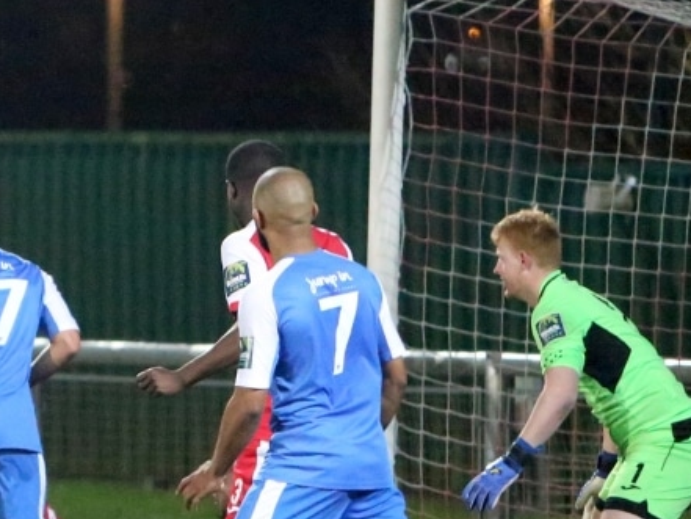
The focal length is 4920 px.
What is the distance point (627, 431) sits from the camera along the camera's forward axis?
17.5 meters

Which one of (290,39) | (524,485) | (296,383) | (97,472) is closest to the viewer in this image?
(296,383)

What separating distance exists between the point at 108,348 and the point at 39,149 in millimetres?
17834

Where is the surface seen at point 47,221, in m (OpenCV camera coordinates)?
(-2.63, -0.33, 43.42)

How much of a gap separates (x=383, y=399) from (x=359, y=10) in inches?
1662

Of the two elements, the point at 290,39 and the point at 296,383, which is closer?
the point at 296,383

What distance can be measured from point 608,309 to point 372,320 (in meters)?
2.71

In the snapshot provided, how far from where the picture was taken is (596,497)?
18.1m

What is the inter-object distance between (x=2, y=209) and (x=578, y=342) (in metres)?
27.2

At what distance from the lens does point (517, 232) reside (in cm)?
1722

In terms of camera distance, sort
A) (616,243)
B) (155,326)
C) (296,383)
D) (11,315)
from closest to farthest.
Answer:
(296,383) < (11,315) < (616,243) < (155,326)

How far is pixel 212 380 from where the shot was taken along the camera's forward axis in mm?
26829

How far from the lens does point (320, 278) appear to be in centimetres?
1442

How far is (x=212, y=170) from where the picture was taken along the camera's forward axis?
137 ft

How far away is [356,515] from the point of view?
14701 mm

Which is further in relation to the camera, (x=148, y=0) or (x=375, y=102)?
(x=148, y=0)

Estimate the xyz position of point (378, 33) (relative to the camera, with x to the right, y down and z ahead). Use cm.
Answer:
(13, -91, 1985)

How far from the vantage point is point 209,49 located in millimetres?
62075

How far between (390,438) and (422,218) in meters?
12.4

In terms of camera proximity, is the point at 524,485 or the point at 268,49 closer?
the point at 524,485

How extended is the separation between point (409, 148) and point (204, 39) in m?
42.1

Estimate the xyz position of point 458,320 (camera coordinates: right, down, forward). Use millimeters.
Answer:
(625, 339, 27259)

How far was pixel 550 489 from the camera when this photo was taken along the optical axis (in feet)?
74.7
